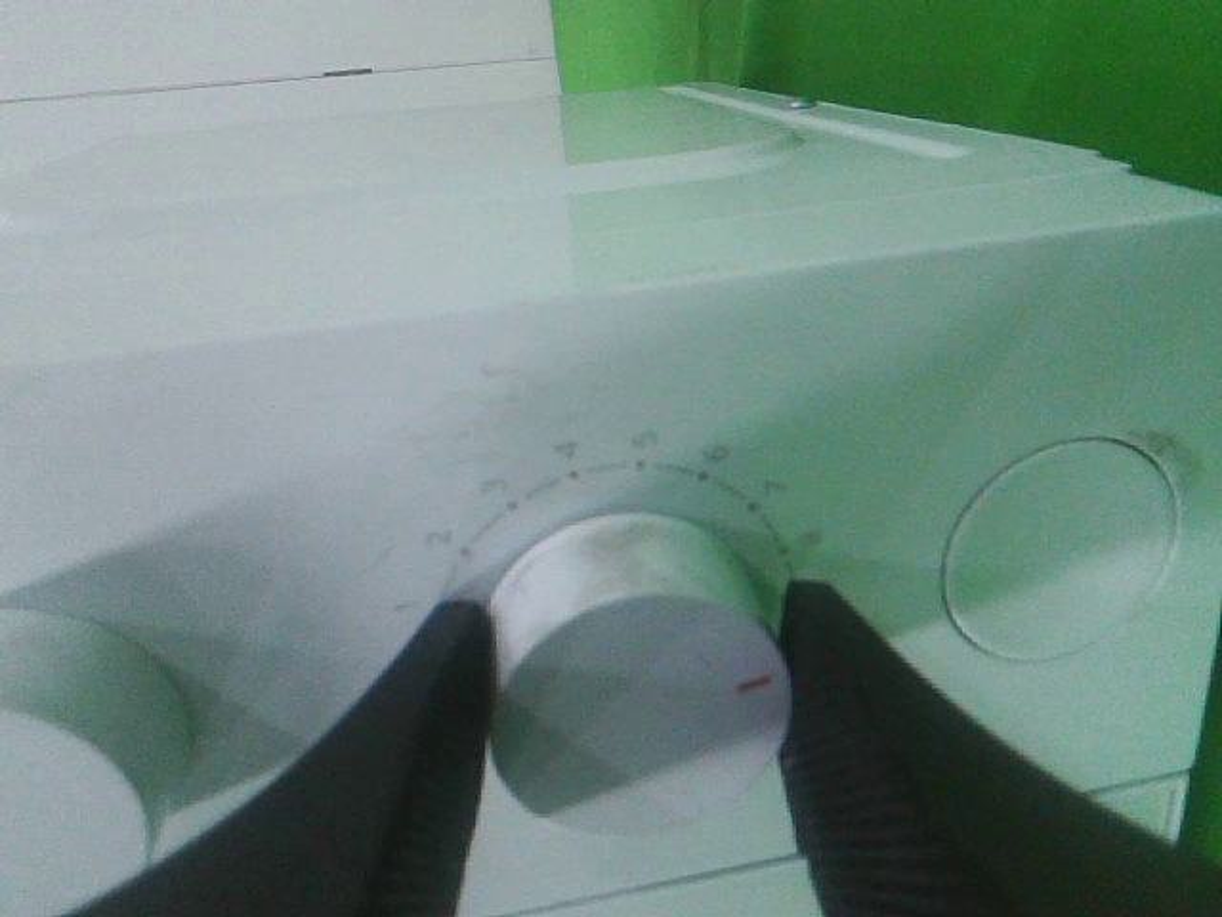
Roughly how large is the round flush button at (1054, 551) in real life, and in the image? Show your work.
Actual size ≈ 3.4 cm
Opposite edges: (966, 640), (1150, 456)
Apparent size = √((1150 - 966)² + (640 - 456)²) = 260 px
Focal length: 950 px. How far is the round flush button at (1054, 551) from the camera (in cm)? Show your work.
Depth = focal length · actual size / apparent size = 950 · 3.4 / 260 = 12.4 cm
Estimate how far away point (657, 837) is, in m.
0.140
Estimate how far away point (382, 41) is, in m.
0.810
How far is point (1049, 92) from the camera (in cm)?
18.4
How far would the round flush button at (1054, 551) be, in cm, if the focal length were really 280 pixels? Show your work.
Depth = focal length · actual size / apparent size = 280 · 3.4 / 260 = 3.7 cm
